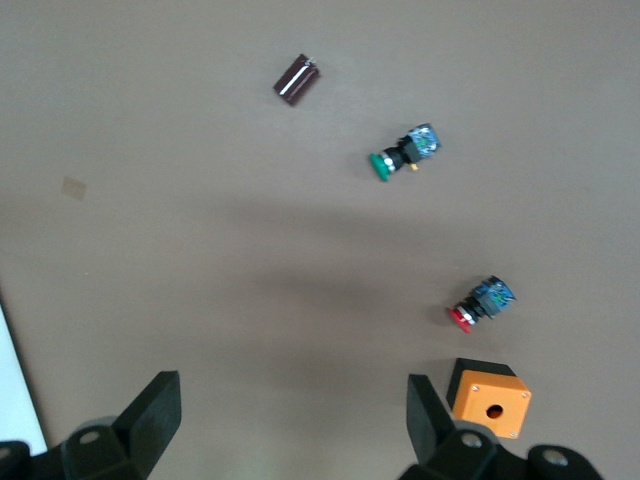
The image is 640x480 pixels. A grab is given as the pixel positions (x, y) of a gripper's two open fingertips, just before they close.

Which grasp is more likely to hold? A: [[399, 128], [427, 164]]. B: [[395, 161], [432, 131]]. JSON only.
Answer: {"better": "A", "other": "finger_hits_object"}

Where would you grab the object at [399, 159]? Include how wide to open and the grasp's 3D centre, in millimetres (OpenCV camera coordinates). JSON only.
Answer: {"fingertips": [[392, 132], [415, 175]], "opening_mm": 60, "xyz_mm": [99, -106, 470]}

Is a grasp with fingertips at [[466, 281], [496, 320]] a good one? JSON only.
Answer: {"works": true}

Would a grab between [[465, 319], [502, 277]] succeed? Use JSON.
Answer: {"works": false, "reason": "finger_hits_object"}

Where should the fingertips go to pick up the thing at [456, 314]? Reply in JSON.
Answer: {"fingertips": [[462, 284], [496, 320]]}

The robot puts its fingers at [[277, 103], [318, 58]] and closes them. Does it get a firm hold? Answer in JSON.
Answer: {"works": true}

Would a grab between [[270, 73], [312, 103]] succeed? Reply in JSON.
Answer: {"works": true}

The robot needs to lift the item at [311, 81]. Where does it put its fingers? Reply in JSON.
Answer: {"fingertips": [[281, 66], [313, 97]]}

